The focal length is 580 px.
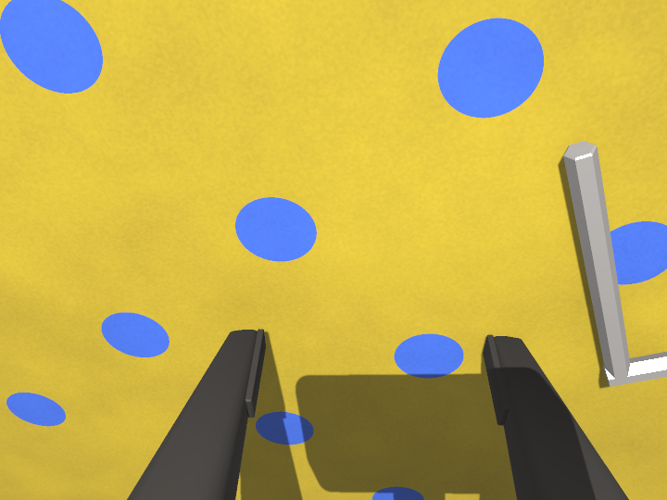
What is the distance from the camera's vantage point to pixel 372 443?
0.17m

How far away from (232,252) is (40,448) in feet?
0.37

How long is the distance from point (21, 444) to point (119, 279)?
92 millimetres

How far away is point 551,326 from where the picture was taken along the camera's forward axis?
0.13 meters

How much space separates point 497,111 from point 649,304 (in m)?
0.06

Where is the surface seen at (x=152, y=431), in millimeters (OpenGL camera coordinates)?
(-55, -55, -175)

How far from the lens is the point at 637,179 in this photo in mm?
107

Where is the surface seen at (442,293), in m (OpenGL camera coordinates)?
(0.024, -0.010, -0.129)

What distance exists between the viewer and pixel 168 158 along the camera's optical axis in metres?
0.11

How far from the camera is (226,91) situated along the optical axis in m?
0.10

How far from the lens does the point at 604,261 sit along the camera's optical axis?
4.49 inches

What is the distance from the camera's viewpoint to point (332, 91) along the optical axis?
0.10 metres

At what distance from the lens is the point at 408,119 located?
0.10 m
